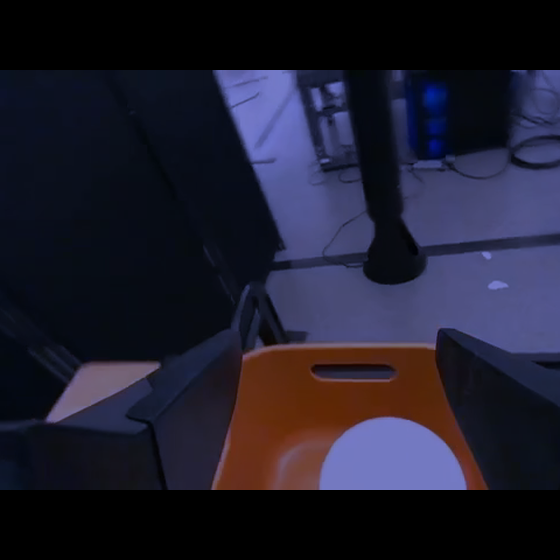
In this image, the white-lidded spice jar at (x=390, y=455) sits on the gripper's right.
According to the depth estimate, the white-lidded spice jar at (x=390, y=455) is 121 millimeters from the camera.
